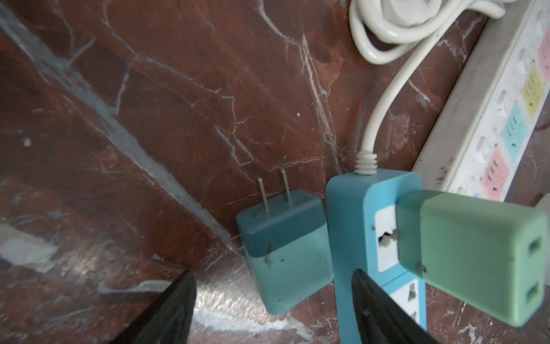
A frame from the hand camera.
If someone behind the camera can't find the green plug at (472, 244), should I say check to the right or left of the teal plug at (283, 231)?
right
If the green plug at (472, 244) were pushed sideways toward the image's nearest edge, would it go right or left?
right
